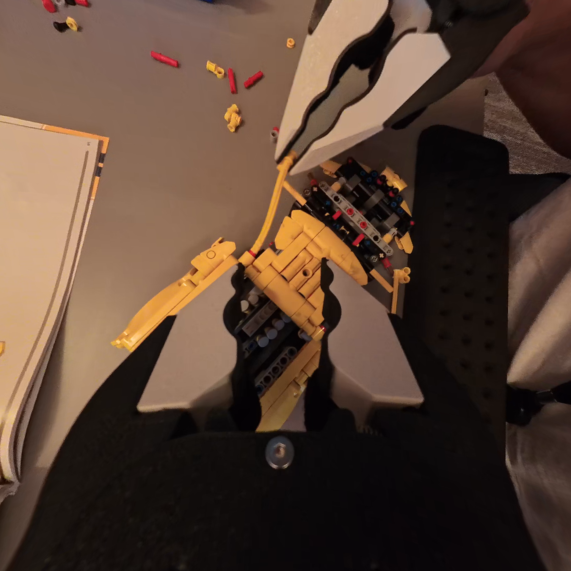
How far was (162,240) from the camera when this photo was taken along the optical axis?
0.664 feet

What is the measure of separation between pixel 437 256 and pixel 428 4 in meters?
0.169

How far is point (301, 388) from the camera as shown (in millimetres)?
158

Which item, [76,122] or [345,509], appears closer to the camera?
[345,509]

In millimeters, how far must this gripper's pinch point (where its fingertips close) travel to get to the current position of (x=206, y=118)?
175

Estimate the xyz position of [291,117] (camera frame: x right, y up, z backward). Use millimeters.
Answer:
(4, 104, -148)

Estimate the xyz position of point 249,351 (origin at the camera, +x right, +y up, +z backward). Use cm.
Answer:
(-2.4, -4.5, -16.1)

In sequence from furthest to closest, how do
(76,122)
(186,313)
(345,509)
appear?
(76,122)
(186,313)
(345,509)

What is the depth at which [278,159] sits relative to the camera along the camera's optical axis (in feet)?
0.547

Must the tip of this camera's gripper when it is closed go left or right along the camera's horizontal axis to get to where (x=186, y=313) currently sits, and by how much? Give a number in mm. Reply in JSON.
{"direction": "left", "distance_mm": 38}

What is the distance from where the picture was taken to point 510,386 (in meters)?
0.221

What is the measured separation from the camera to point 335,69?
0.134 m

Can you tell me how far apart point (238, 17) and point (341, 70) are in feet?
0.629

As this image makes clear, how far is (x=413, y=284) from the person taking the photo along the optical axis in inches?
8.97

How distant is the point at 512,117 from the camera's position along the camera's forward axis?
48.83 inches

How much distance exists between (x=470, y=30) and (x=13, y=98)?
326mm

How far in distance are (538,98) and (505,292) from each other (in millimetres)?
170

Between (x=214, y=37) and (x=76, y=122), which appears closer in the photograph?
(x=76, y=122)

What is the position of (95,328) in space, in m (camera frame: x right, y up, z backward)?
(-0.147, -0.033, -0.185)

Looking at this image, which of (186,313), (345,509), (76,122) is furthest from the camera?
(76,122)

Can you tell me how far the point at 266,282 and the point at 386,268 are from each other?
14.3 centimetres

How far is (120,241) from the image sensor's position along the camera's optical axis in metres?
0.197

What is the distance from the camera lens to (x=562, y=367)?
188 mm

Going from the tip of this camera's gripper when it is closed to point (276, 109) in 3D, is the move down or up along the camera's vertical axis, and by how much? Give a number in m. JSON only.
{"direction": "up", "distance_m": 0.160}

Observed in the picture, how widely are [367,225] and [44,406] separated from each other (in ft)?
0.924

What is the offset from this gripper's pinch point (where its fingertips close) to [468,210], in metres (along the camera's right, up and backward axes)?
(0.181, 0.060, -0.084)

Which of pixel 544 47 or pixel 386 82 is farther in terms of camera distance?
pixel 544 47
